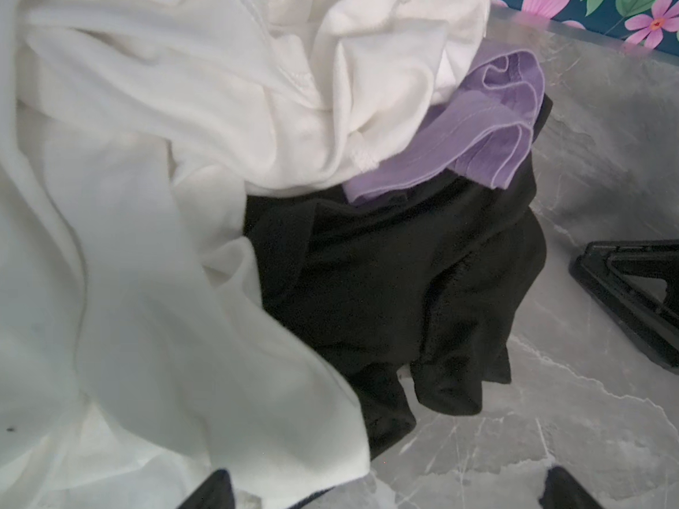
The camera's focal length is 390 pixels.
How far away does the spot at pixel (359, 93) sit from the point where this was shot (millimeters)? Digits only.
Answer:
144
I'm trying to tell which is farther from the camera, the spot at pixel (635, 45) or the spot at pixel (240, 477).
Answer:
spot at pixel (635, 45)
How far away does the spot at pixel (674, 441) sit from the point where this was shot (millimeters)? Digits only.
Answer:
222
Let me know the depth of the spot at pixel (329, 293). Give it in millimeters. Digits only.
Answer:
147
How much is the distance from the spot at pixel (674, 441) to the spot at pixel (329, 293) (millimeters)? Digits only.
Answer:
257
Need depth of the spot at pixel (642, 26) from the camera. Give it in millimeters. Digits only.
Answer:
341
